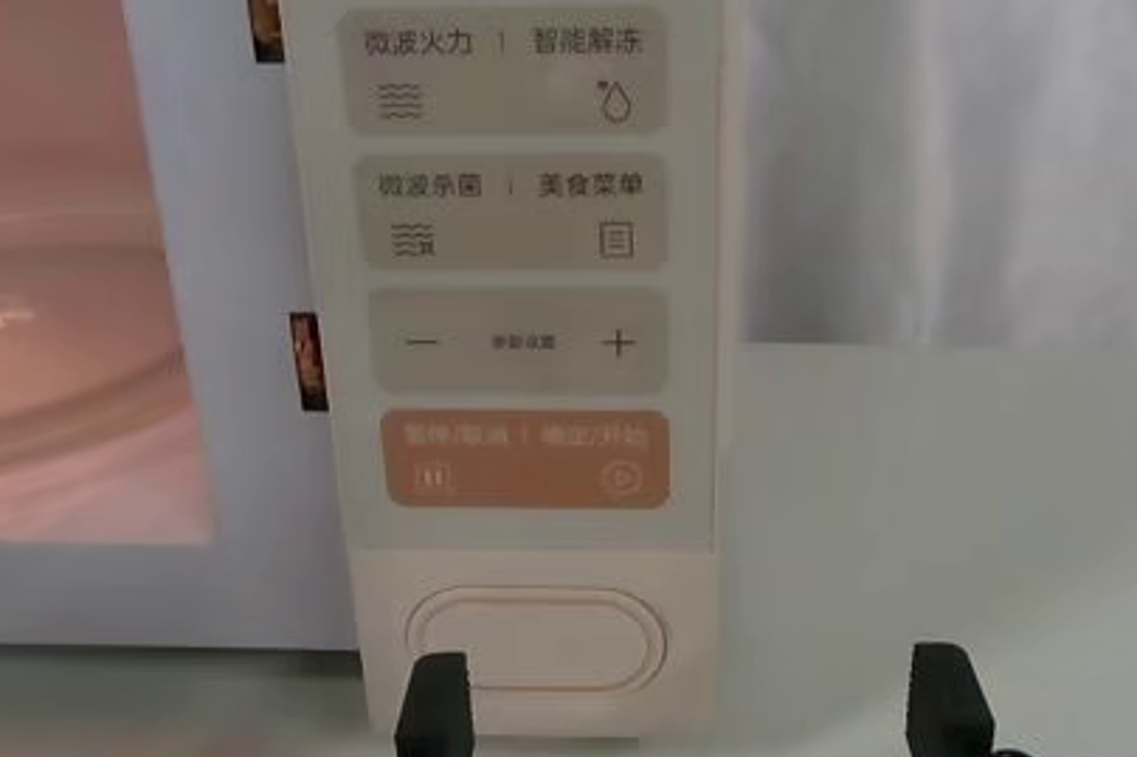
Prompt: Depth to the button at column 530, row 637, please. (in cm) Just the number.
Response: 24.6

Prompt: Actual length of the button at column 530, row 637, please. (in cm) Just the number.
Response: 5.7

